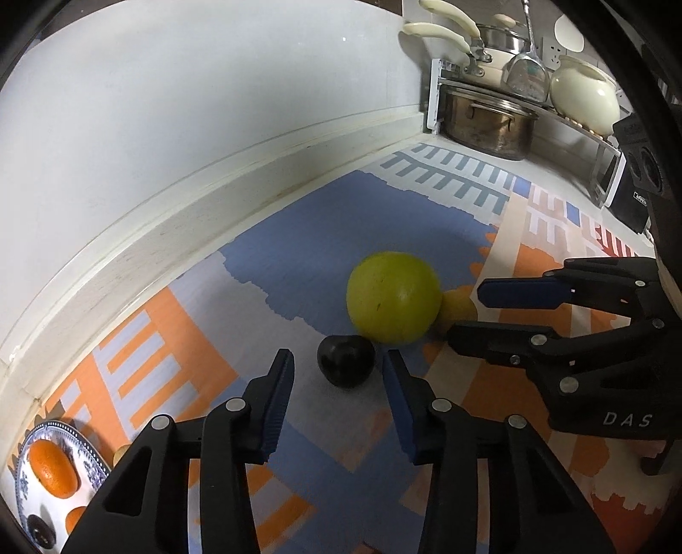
Estimate how far from the lens the pomelo near (393, 297) is. Answer in inches.

4.5

What's the grasp width for the plum near (346, 360) (inches)?

1.1

